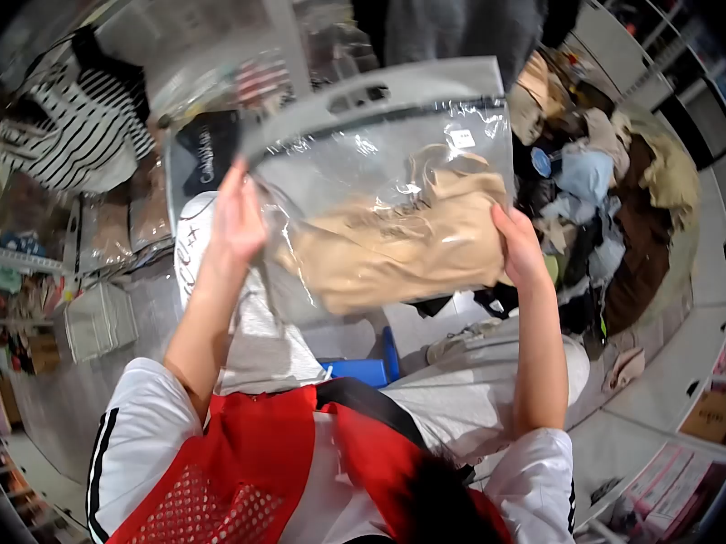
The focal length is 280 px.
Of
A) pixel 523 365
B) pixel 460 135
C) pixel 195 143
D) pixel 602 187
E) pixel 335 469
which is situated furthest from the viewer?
pixel 195 143

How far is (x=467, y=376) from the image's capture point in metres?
0.405

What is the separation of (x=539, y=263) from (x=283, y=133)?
0.338 metres

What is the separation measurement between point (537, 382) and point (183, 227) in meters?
0.523

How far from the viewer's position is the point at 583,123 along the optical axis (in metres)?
0.465

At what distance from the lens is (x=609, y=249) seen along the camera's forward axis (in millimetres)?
508

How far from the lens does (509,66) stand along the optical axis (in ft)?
1.179

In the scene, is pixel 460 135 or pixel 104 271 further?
pixel 104 271

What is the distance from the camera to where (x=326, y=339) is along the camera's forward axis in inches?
30.41

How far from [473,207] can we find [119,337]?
101.7 cm

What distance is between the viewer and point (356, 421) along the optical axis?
26.9 centimetres

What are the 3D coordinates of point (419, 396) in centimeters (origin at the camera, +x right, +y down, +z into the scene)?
(9.2, 20.0, 41.3)

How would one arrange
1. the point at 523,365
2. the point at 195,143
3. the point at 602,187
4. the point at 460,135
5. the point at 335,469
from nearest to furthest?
the point at 335,469
the point at 460,135
the point at 523,365
the point at 602,187
the point at 195,143

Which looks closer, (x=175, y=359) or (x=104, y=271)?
(x=175, y=359)

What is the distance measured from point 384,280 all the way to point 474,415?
0.244 meters

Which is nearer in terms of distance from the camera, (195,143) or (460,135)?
(460,135)

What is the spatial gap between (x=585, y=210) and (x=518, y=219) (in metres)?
0.478

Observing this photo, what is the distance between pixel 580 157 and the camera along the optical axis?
1.571 feet

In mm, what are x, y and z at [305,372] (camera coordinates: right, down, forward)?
(-94, 165, 433)

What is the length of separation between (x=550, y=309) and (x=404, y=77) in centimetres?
32.1

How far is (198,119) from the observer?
560 millimetres

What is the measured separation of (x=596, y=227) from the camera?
0.514 meters

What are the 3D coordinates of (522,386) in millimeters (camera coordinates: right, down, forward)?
(210, 151, 302)
